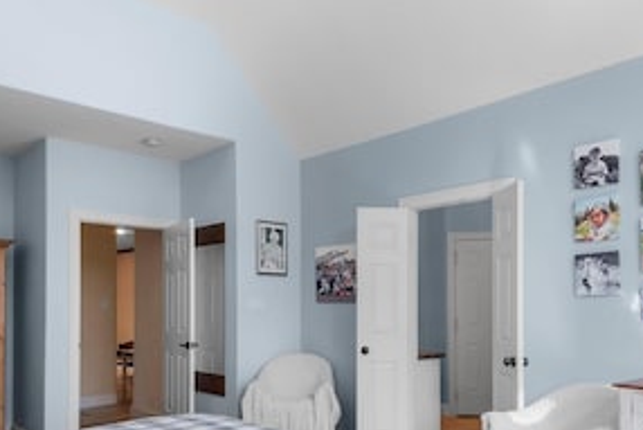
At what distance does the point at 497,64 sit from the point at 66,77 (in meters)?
2.86

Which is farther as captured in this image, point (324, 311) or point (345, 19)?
point (324, 311)

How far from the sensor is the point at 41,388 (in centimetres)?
475

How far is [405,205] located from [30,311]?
3.39 m

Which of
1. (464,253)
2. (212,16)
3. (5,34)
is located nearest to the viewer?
(5,34)

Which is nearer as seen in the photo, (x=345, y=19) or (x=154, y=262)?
(x=345, y=19)

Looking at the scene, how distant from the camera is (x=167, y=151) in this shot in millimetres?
5471

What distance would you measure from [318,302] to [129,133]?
211 centimetres

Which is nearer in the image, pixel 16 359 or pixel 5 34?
pixel 5 34

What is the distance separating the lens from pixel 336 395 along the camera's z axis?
4.83 metres

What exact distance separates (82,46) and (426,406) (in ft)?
12.2

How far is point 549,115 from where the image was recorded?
3.75 meters

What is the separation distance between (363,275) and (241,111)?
5.93ft

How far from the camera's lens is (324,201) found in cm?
535

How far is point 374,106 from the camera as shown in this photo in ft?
15.5

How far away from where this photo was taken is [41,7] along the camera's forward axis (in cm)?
408

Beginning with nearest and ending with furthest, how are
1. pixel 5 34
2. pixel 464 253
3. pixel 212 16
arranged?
pixel 5 34
pixel 212 16
pixel 464 253

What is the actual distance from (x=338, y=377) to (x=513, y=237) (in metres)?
2.07

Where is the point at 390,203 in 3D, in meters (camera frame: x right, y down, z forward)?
(0.57, -0.06, 4.77)

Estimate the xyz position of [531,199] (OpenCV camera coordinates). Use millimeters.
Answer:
(1360, -77, 3724)

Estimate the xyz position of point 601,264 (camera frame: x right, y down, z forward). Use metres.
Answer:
(1.64, 0.31, 3.31)

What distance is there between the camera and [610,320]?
10.6 ft

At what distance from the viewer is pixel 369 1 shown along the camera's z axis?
4.02 meters
